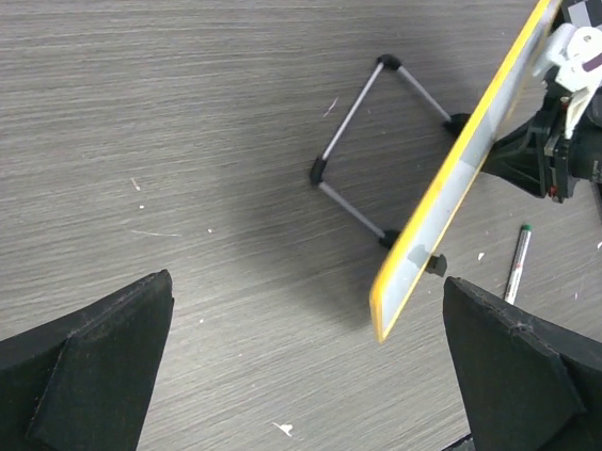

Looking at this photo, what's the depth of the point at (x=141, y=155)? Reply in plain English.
The scene depth at the point at (x=141, y=155) is 35.4 cm.
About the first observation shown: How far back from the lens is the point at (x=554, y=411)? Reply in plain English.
The point at (x=554, y=411) is at a depth of 7.9 cm.
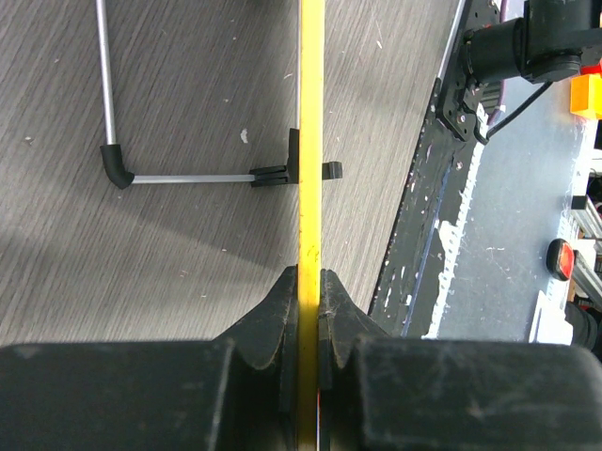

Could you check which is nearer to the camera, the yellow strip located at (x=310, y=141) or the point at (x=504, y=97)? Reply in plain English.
Between the yellow strip located at (x=310, y=141) and the point at (x=504, y=97), the one that comes first in depth is the yellow strip located at (x=310, y=141).
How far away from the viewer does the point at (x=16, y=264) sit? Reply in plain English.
Relative to the camera, the point at (x=16, y=264) sits at a depth of 21.1 cm.
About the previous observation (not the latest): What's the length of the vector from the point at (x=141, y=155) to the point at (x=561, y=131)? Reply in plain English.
The distance separating the point at (x=141, y=155) and the point at (x=561, y=131) is roughly 34.1 cm.
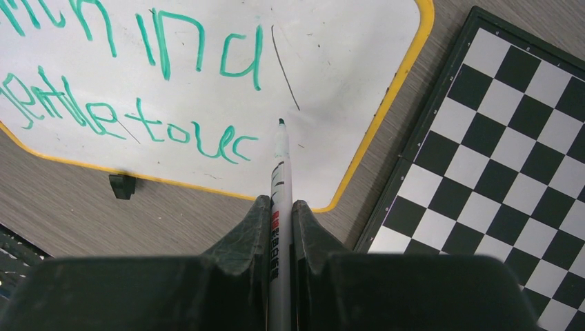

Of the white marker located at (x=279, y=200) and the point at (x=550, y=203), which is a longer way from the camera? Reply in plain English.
Depth comparison of the white marker located at (x=279, y=200) and the point at (x=550, y=203): the farther is the point at (x=550, y=203).
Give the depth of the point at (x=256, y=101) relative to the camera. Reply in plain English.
The distance between the lens and the point at (x=256, y=101) is 18.7 cm.
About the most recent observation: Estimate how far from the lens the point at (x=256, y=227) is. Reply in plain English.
In camera coordinates, the point at (x=256, y=227) has a depth of 10.3 cm.
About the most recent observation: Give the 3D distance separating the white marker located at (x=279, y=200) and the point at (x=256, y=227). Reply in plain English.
Measured in 3D, the distance from the white marker located at (x=279, y=200) to the point at (x=256, y=227) is 3.0 cm.
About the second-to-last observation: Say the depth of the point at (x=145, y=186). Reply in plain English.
The image puts the point at (x=145, y=186) at a depth of 25.1 cm.
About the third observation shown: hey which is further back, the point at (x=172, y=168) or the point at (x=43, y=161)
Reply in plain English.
When the point at (x=172, y=168) and the point at (x=43, y=161) are compared by camera distance, the farther is the point at (x=43, y=161).
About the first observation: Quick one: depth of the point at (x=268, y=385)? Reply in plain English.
The range from the camera to the point at (x=268, y=385) is 40.1 cm.
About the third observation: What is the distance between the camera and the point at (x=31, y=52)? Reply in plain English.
The distance between the lens and the point at (x=31, y=52) is 18.1 cm.
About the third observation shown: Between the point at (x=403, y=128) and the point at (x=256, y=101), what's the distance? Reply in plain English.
The actual distance between the point at (x=403, y=128) and the point at (x=256, y=101) is close to 19.0 cm.
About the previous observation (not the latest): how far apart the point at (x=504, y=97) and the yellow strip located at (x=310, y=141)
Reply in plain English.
The segment joining the point at (x=504, y=97) and the yellow strip located at (x=310, y=141) has a length of 56.6 cm.
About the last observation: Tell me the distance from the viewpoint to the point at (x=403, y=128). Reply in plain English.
The point at (x=403, y=128) appears at a camera distance of 31.4 cm.
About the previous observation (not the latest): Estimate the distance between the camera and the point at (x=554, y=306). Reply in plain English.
The estimated depth of the point at (x=554, y=306) from the camera is 72.1 cm.
